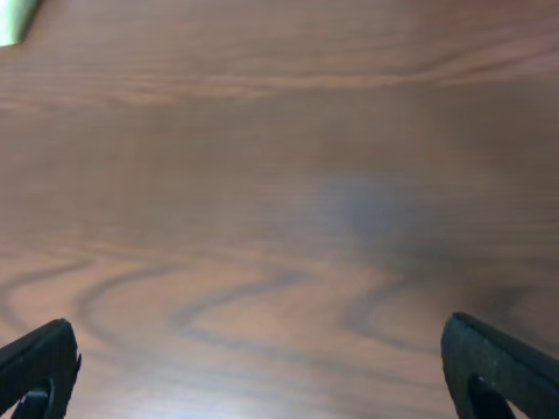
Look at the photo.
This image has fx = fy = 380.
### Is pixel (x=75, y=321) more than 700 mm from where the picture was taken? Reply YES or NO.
NO

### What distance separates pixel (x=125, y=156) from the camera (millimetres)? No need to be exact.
379 mm

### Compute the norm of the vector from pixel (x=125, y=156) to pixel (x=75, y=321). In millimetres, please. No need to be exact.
167 mm

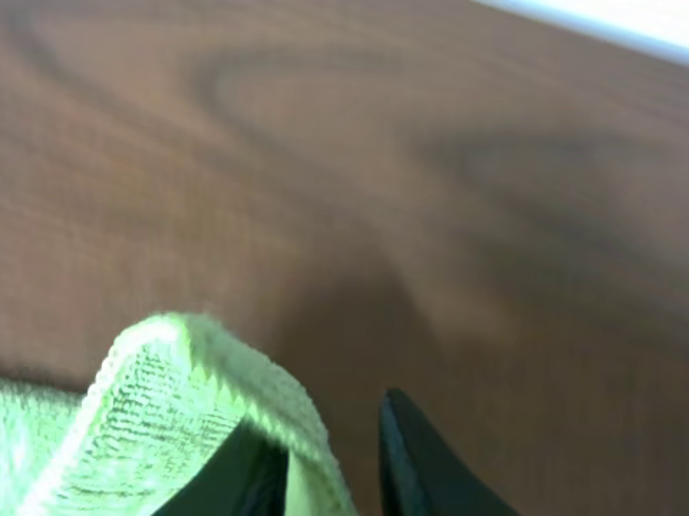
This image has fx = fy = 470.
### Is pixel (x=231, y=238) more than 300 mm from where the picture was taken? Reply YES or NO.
NO

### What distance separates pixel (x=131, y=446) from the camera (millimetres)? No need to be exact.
125 mm

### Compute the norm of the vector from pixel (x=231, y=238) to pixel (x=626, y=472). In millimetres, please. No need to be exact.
150 mm

